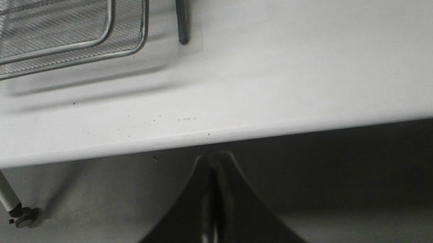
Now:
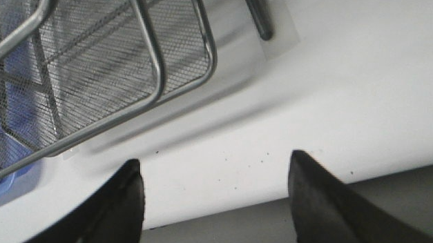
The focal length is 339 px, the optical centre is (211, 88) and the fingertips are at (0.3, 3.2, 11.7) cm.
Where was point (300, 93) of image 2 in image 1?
[193, 81]
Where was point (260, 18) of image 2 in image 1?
[183, 29]
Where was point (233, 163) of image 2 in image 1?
[132, 119]
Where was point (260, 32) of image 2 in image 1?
[180, 37]
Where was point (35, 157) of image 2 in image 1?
out of view
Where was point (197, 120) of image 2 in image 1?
[115, 85]
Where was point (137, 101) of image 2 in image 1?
[79, 42]
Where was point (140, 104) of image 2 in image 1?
[83, 44]
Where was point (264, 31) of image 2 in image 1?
[182, 37]
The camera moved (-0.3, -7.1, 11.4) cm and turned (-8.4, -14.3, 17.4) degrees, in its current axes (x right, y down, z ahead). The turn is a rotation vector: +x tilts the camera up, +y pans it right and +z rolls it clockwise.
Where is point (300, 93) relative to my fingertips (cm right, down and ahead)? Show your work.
Match in image 1: (193, 81)
Lens distortion: small
With the camera's turn undone = (193, 81) rotated by (8.4, 14.3, -17.4) degrees = (269, 24)
Disparity in y = 24 - 93 = -69 px
Pixels from centre = 24 - 88 = -64 px
Depth = (focal length × move down - pixels from centre × move ahead) / disparity = (339 × (-7.1) - (-64) × 11.4) / (-69) = (-2406.9 - (-729.6)) / (-69) = -1677.3 / (-69) = 24.3 cm
Right of the camera = (x - centre x) × depth / focal length = (300 - 211) × 24.3 / 339 = 6.4 cm
Down from the camera = (y - centre y) × depth / focal length = (93 - 88) × 24.3 / 339 = 0.4 cm
From the fingertips = (right, down, depth) - fingertips = (6.4, 0.4, 24.3) - (0.3, 3.2, 11.7) = (6.1, -2.8, 12.6) cm
Would closing now pinch that exact spot? no
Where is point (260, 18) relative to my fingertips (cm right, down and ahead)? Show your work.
Match in image 1: (183, 29)
Lens distortion: small
With the camera's turn undone = (183, 29) rotated by (8.4, 14.3, -17.4) degrees = (243, -25)
Disparity in y = -25 - 18 = -43 px
Pixels from centre = -25 - 88 = -113 px
Depth = (focal length × move down - pixels from centre × move ahead) / disparity = (339 × (-7.1) - (-113) × 11.4) / (-43) = (-2406.9 - (-1288.2)) / (-43) = -1118.7 / (-43) = 26.0 cm
Right of the camera = (x - centre x) × depth / focal length = (260 - 211) × 26.0 / 339 = 3.8 cm
Down from the camera = (y - centre y) × depth / focal length = (18 - 88) × 26.0 / 339 = -5.4 cm
From the fingertips = (right, down, depth) - fingertips = (3.8, -5.4, 26.0) - (0.3, 3.2, 11.7) = (3.5, -8.6, 14.3) cm
Would closing now pinch that exact spot? no
